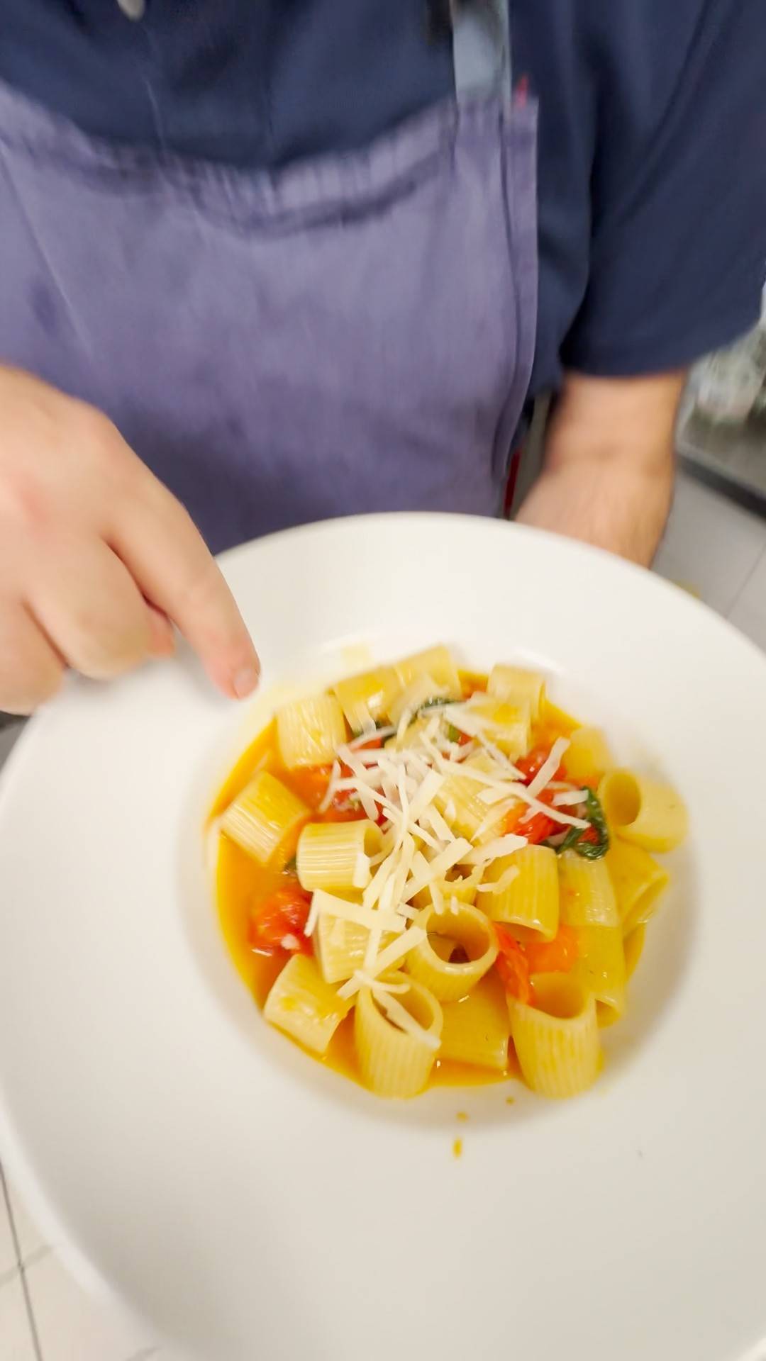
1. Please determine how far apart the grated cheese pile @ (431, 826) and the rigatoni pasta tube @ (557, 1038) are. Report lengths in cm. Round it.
about 8 centimeters
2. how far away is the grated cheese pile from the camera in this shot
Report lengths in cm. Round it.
about 36 centimeters
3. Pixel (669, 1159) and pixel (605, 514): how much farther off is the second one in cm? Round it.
about 16 centimeters
